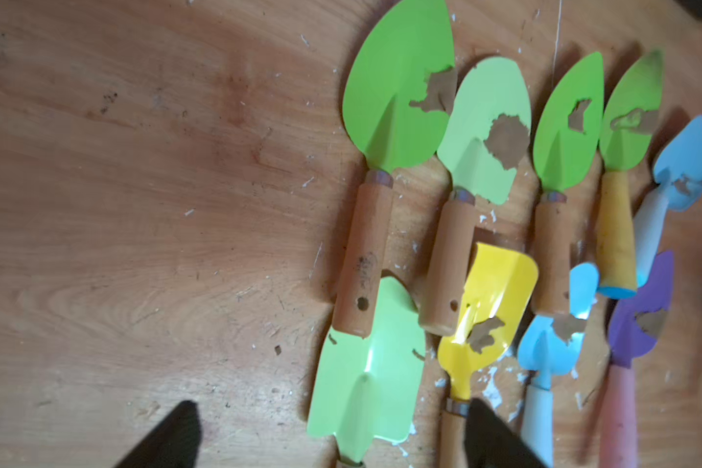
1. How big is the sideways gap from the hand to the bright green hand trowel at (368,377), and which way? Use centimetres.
2.7 cm to the right.
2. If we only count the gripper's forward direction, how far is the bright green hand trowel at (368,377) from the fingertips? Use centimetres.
8.5 cm.
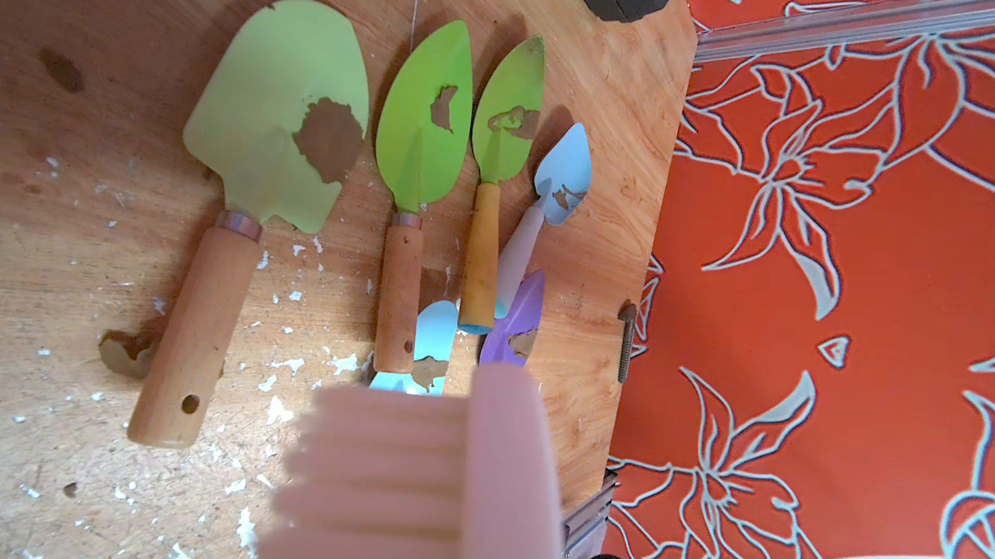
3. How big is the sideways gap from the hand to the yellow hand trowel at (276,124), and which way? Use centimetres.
8.7 cm to the left.
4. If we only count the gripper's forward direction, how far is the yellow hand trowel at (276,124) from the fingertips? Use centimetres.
14.1 cm.
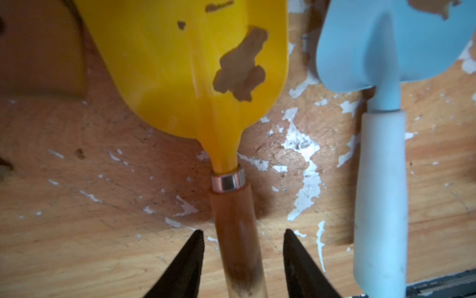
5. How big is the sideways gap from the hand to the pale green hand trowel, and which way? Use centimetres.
6.6 cm to the right.
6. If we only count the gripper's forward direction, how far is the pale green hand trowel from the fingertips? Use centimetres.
2.4 cm.
